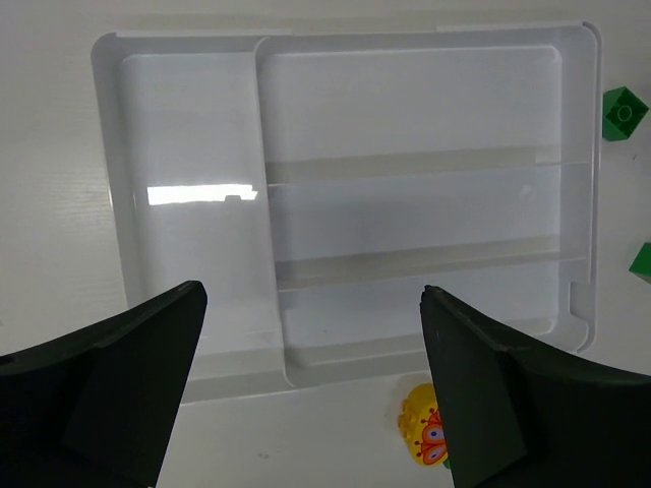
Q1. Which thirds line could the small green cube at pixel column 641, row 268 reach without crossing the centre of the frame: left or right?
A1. right

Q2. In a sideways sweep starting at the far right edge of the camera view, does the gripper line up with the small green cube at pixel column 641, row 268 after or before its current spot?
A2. before

